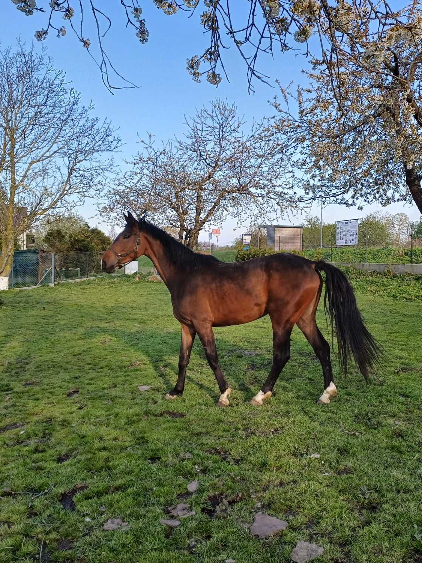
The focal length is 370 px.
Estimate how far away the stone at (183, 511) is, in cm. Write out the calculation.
Opposite edges: (170, 515), (194, 511)
True size: about 15.0 cm
Size in the image = sqrt((194 - 170)^2 + (515 - 511)^2) = 24 px
Distance from the camera = focal length * true size / size in the image = 370 * 15.0 / 24 = 231.2 cm
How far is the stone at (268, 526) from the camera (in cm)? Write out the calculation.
Opposite edges: (254, 516), (285, 528)
True size: about 18.8 cm
Size in the image = sqrt((285 - 254)^2 + (528 - 516)^2) = 33 px
Distance from the camera = focal length * true size / size in the image = 370 * 18.8 / 33 = 210.8 cm
